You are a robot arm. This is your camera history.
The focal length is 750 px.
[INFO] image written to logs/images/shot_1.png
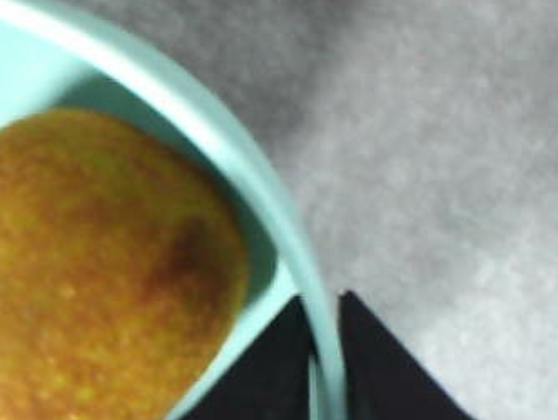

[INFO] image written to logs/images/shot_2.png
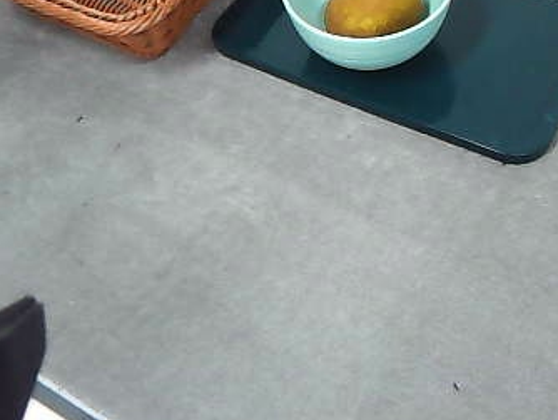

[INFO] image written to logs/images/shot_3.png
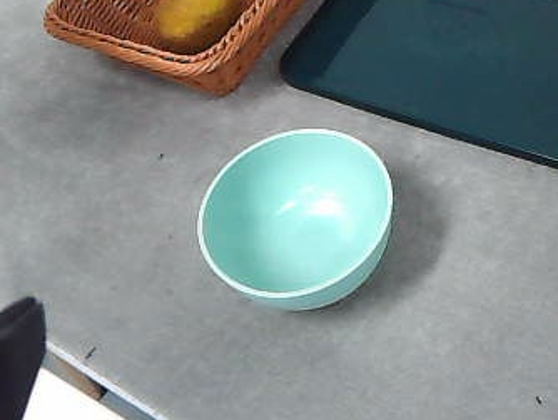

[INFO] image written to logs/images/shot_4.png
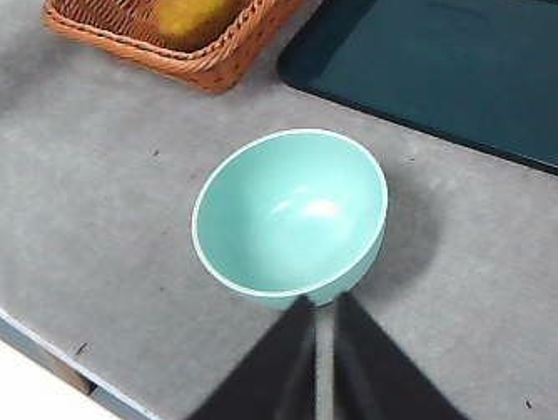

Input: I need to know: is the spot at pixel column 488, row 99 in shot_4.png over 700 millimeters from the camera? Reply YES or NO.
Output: NO.
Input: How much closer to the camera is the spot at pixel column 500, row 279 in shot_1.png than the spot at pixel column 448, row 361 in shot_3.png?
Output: 282 millimeters.
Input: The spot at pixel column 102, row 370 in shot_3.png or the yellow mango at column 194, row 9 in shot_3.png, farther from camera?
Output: The yellow mango at column 194, row 9 in shot_3.png.
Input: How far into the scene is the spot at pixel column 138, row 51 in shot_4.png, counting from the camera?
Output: Approximately 563 millimeters.
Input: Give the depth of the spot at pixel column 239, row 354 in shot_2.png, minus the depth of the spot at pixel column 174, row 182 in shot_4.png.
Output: -125 millimeters.
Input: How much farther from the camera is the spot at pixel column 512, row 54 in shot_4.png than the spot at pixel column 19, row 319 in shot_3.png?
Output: 425 millimeters.
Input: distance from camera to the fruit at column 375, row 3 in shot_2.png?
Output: Approximately 504 millimeters.
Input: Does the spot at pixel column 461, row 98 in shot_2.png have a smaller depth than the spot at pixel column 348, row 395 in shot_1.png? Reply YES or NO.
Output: NO.
